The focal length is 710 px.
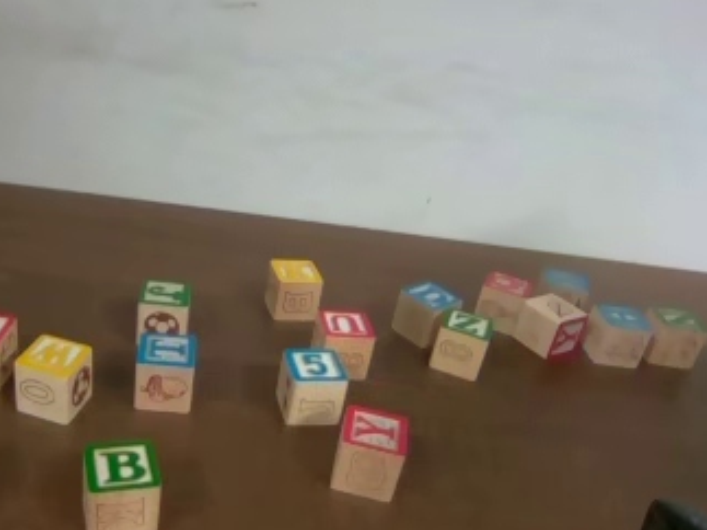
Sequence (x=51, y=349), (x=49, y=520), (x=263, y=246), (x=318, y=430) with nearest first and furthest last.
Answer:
(x=49, y=520) < (x=51, y=349) < (x=318, y=430) < (x=263, y=246)

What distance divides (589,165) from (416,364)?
27.2cm

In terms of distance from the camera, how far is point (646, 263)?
2.224 ft

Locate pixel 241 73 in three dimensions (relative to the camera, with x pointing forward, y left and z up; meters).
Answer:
(0.565, 0.090, 0.151)

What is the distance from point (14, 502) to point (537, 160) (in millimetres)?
487

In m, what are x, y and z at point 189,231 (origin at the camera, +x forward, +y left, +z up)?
(0.566, 0.133, 0.028)

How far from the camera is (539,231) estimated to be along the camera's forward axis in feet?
2.14

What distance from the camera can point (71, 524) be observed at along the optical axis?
0.29 metres

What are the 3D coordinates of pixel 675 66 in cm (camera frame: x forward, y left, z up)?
(60.0, -24.3, 15.1)

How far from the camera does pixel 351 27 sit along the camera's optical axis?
0.56 metres

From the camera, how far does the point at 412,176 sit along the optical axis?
2.032 ft

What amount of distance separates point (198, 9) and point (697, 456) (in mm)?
449

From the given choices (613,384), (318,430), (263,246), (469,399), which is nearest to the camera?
(318,430)

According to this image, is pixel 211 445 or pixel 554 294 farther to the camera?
pixel 554 294

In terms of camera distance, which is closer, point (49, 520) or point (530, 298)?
point (49, 520)

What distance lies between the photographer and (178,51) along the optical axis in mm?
553

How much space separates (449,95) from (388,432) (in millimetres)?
334

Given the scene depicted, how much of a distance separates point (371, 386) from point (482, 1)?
0.31 metres

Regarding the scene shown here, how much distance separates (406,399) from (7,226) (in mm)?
328

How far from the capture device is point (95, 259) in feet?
1.63

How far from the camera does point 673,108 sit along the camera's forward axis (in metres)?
0.61

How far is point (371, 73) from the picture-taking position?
57.6 centimetres

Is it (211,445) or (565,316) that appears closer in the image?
(211,445)
